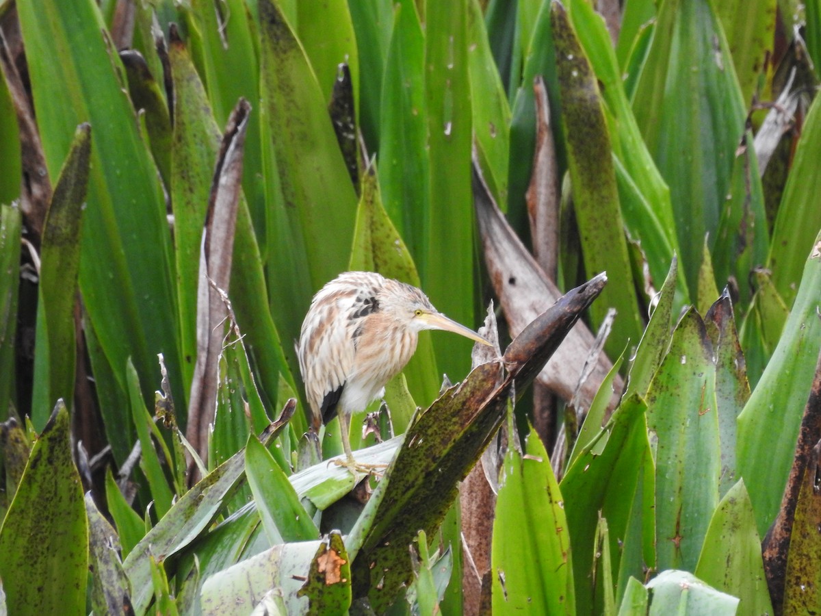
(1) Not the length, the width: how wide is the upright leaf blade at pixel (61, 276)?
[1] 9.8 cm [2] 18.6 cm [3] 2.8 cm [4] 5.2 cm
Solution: 3
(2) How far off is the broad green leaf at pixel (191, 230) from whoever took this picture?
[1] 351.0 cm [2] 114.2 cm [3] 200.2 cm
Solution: 2
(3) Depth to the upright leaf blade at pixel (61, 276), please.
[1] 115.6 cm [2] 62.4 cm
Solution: 1
